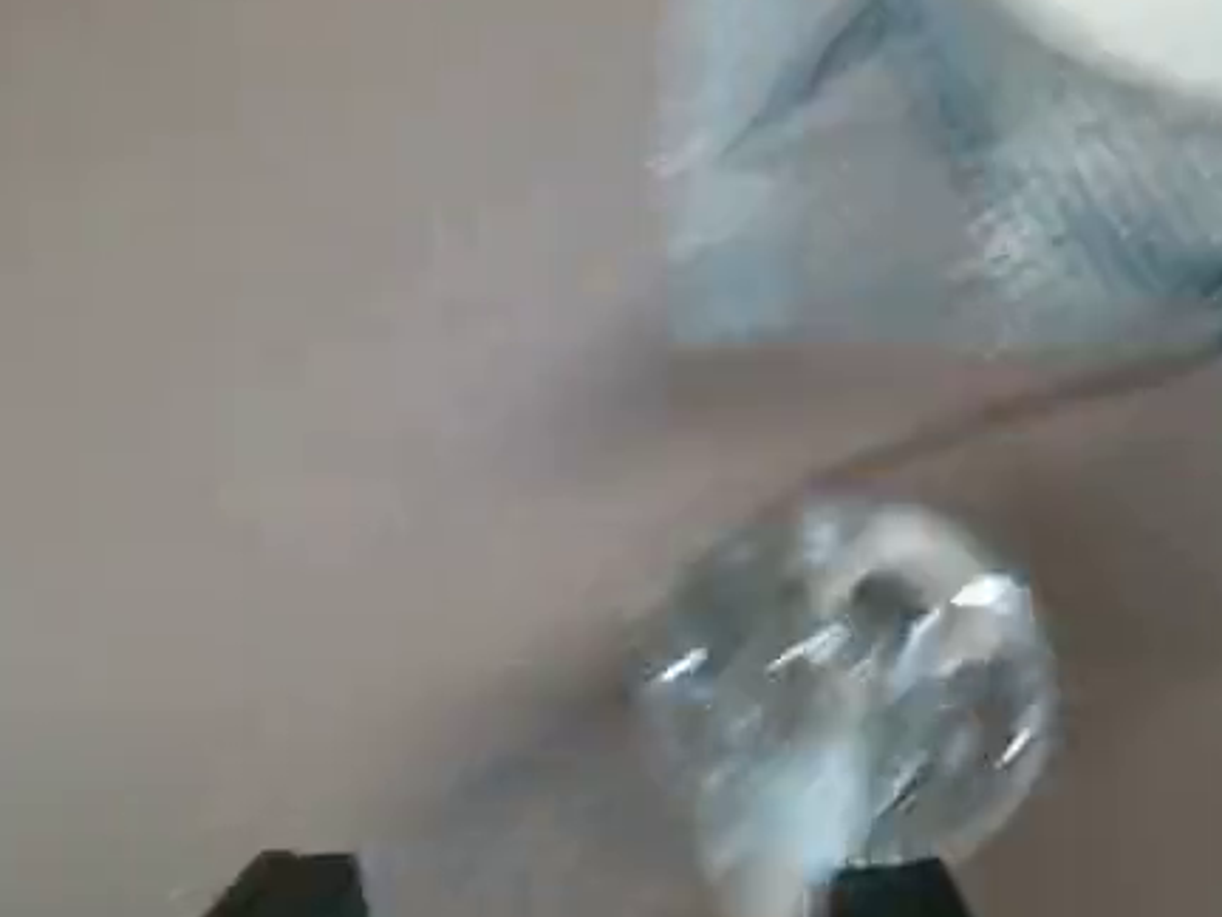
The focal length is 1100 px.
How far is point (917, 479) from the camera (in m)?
0.249
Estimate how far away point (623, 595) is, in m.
0.262
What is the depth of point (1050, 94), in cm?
11.9
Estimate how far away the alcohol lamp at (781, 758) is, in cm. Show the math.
Real size ≈ 9.1 cm
Edge pixels: (635, 676), (961, 859)
Size in pixels = √((961 - 635)² + (859 - 676)²) = 374 px
Distance = focal length · real size / size in pixels = 1100 · 9.1 / 374 = 26.8 cm
